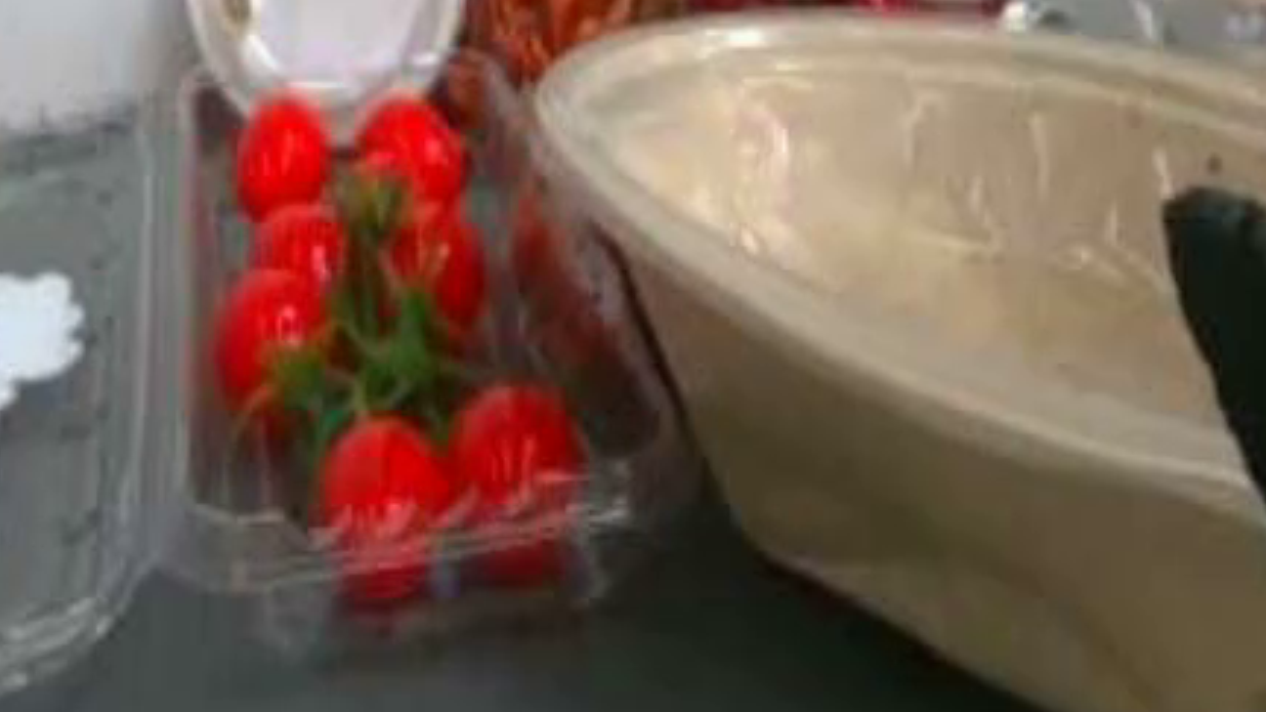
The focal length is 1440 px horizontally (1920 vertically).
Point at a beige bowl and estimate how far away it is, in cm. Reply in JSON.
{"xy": [883, 221], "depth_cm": 32.7}
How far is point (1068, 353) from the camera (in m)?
0.301
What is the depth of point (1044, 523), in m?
0.226
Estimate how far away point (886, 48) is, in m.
0.342
